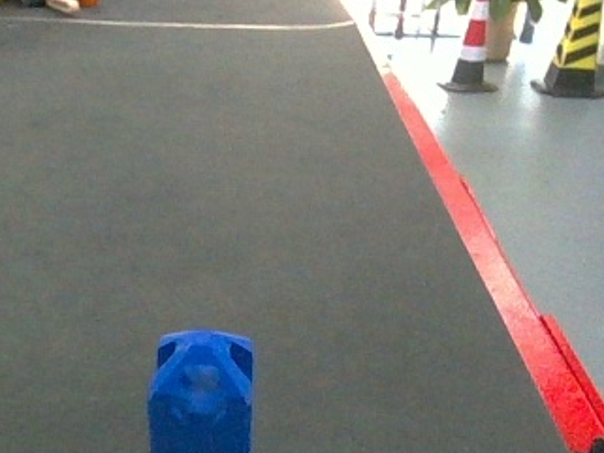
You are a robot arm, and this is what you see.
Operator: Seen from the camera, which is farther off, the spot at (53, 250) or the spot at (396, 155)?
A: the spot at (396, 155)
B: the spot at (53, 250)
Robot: A: the spot at (396, 155)
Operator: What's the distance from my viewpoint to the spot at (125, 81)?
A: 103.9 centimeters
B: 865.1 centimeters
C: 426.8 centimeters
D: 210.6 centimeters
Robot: A: 103.9 centimeters
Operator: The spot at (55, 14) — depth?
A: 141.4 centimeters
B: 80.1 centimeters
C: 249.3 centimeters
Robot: A: 141.4 centimeters
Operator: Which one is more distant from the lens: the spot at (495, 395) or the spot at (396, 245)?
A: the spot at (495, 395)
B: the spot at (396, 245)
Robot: B: the spot at (396, 245)
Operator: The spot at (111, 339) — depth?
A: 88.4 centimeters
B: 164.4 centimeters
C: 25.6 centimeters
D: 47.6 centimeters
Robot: D: 47.6 centimeters
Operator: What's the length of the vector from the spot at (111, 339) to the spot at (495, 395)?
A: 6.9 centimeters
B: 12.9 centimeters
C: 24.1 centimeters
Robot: C: 24.1 centimeters
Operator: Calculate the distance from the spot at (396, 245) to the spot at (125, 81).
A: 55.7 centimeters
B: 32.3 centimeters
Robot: A: 55.7 centimeters
